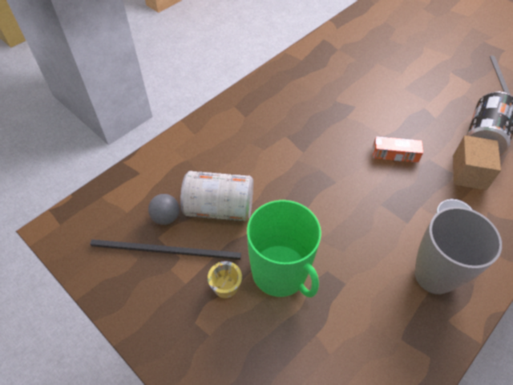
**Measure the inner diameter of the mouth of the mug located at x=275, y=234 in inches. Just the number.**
3.8

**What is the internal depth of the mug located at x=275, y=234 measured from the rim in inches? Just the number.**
4.7

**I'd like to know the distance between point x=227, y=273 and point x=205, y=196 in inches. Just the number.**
4.9

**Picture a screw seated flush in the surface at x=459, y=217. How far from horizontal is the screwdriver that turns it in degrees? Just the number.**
2

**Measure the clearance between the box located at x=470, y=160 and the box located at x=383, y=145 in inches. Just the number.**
2.4

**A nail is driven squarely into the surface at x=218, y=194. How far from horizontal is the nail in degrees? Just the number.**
59

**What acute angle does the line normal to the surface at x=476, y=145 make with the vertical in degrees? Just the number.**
0

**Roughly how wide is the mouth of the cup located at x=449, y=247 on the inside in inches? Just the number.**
3.5

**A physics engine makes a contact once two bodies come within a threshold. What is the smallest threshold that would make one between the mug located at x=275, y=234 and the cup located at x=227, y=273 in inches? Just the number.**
0.6

